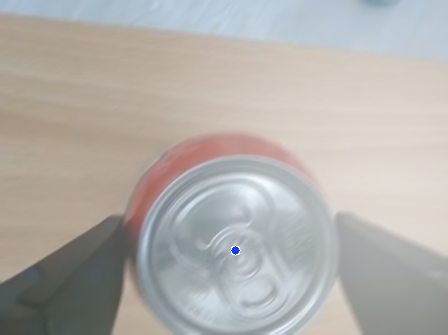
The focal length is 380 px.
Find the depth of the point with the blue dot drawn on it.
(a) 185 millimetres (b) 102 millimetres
b
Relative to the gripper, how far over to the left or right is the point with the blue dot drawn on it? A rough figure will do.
right: 1 millimetre
